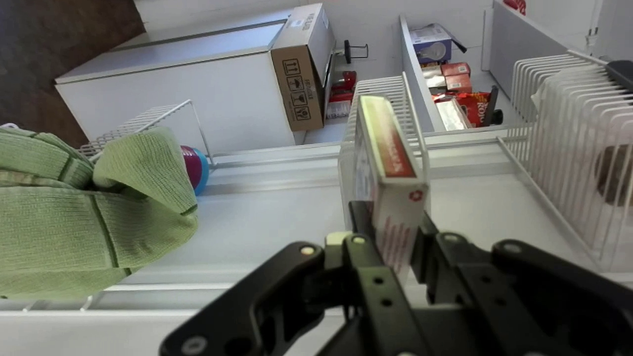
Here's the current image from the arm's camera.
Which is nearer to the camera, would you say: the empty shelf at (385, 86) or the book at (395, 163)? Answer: The book is the nearer one.
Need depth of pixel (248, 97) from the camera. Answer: That's 111.7 cm.
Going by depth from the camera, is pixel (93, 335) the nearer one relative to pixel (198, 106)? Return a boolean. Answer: True
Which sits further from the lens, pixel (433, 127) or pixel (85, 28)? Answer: Pixel (85, 28) sits farther back.
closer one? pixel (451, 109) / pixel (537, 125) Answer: Pixel (537, 125).
